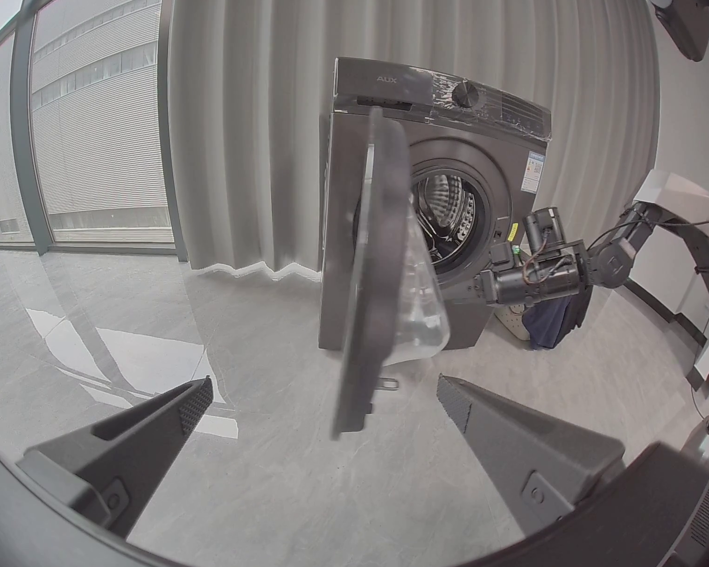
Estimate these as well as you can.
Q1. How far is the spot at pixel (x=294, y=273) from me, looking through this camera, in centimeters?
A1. 125.8 cm

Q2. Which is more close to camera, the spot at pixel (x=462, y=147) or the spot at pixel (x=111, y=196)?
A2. The spot at pixel (x=462, y=147)

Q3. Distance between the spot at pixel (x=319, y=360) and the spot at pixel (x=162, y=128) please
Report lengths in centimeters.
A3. 126.9 cm

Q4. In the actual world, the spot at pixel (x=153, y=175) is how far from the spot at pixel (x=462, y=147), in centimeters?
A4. 145.5 cm

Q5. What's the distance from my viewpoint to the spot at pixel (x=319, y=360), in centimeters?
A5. 80.3 cm

